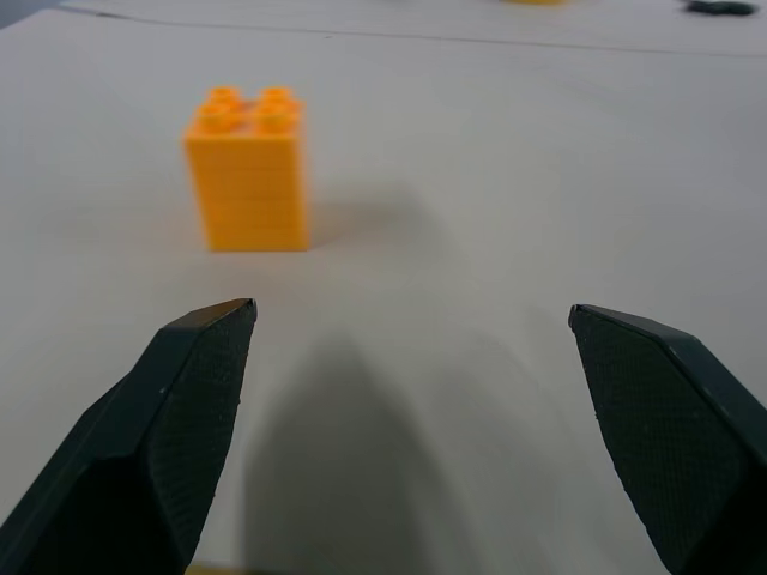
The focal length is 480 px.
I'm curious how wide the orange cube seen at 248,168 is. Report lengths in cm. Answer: 3 cm
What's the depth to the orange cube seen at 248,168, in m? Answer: 0.13 m
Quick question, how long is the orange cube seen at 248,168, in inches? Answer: 2 in
